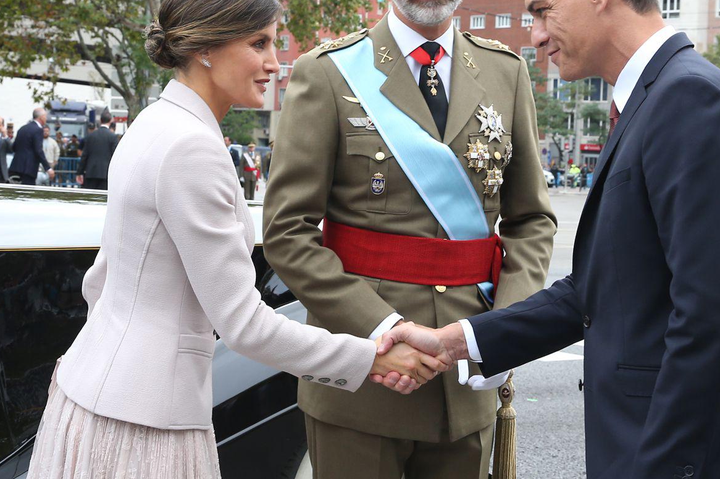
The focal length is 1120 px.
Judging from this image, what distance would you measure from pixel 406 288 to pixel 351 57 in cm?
64

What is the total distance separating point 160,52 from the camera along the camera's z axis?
8.49ft

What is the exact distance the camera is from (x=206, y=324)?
2.49 m

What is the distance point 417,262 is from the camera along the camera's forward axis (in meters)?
2.90

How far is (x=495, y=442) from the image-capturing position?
316 cm

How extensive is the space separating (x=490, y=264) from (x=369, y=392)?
0.49 metres

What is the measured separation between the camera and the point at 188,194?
2344 millimetres

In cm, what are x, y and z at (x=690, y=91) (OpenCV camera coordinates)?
(61, -27, 205)

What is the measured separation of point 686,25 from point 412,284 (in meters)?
71.1

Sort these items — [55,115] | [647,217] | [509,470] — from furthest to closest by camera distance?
1. [55,115]
2. [509,470]
3. [647,217]

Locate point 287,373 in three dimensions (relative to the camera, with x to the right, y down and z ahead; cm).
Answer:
(-21, 40, 338)

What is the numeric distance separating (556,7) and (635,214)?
502 mm

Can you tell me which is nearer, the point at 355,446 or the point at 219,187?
the point at 219,187

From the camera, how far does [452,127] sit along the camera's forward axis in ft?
9.76

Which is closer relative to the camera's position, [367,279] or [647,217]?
[647,217]

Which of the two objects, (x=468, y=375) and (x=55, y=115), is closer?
(x=468, y=375)

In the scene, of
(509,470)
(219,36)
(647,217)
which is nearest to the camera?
(647,217)

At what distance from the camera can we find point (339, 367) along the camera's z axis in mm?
2606

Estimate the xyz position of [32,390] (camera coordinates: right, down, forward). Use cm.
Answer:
(-87, 40, 305)

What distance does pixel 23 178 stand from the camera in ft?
70.0

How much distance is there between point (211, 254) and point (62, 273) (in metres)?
0.94

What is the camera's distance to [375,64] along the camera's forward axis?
3003 mm

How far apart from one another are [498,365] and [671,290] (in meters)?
0.84
